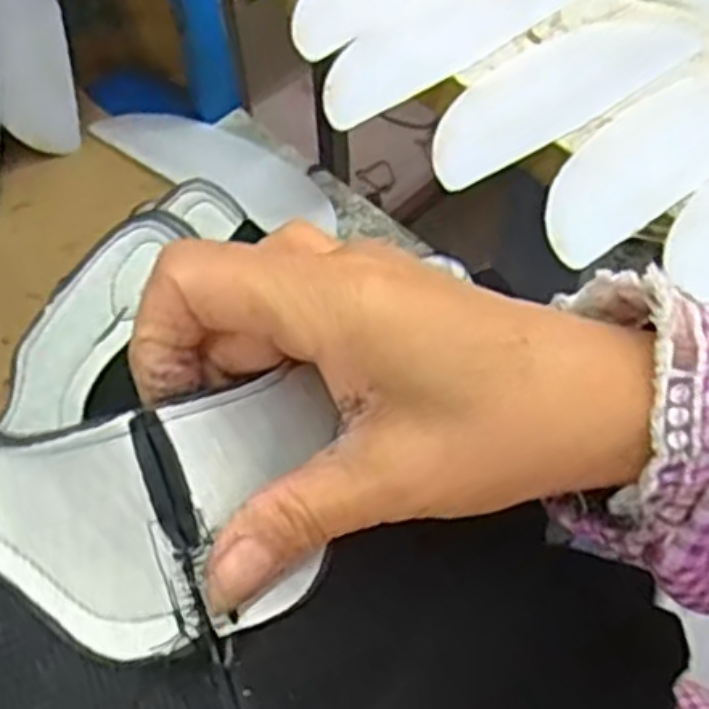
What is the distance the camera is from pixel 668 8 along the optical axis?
0.63 meters

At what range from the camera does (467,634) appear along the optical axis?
11.63 inches

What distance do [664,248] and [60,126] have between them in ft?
1.32

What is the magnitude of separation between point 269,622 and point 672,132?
439mm

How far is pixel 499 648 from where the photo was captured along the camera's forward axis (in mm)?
305

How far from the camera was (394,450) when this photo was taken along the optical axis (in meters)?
0.22

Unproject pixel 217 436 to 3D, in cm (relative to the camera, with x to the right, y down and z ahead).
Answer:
(-3.5, 2.1, 23.5)

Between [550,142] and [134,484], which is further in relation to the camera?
[550,142]

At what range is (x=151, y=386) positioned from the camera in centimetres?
22.7

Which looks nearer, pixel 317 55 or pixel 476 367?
pixel 476 367

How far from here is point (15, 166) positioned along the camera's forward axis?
2.115ft

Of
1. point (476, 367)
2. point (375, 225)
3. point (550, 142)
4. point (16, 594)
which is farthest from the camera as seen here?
point (375, 225)

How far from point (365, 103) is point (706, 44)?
22.9 cm

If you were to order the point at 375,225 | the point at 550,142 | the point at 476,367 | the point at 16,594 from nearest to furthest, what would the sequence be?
the point at 476,367, the point at 16,594, the point at 550,142, the point at 375,225

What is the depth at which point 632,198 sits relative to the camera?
53.4 centimetres

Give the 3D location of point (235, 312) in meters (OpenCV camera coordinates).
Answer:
(-0.028, -0.010, 0.218)

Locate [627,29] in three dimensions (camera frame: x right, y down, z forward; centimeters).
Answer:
(17.8, -21.0, 61.6)

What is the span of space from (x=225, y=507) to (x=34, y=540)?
0.06m

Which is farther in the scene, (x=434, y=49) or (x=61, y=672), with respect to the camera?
(x=434, y=49)

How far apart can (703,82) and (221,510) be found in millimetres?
488

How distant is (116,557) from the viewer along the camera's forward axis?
23.5 centimetres

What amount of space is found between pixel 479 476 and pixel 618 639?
0.569ft

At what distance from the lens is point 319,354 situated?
0.710 ft
